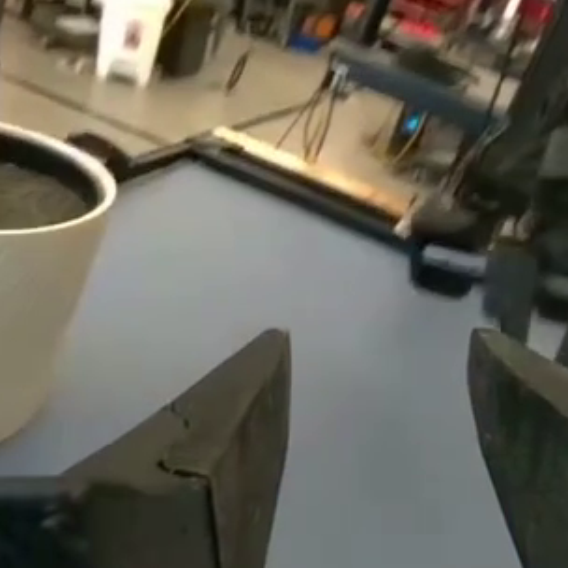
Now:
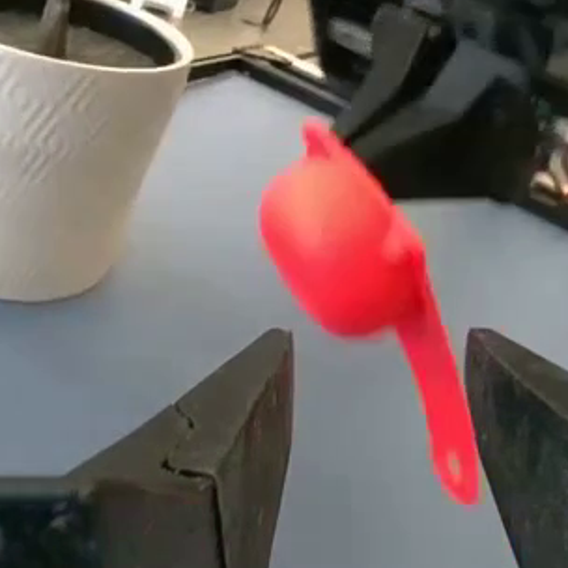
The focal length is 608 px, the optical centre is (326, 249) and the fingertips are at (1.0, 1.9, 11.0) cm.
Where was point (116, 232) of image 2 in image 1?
[47, 371]
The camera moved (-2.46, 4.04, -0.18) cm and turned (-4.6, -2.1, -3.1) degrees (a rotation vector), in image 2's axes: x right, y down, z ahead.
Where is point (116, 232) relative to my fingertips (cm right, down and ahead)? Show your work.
Same point in image 1: (47, 371)
Lens distortion: small
Corrected for the turn = (47, 371) rotated by (4.6, 2.1, 3.1) degrees = (72, 305)
Disparity in y = 305 - 232 = 73 px
Pixels from centre = 305 - 249 = 56 px
Depth = (focal length * move down - pixels from centre * move ahead) / disparity = (608 * 4.04 - 56 * (-0.18)) / 73 = (2456.32 - (-10.08)) / 73 = 2466.4 / 73 = 33.8 cm
Right of the camera = (x - centre x) * depth / focal length = (116 - 326) * 33.8 / 608 = -11.7 cm
Down from the camera = (y - centre y) * depth / focal length = (232 - 249) * 33.8 / 608 = -0.9 cm
Offset = (right, down, depth) - fingertips = (-11.7, -0.9, 33.8) - (1.0, 1.9, 11.0) = (-12.7, -2.8, 22.8) cm
Is that point where the fingertips would close? no
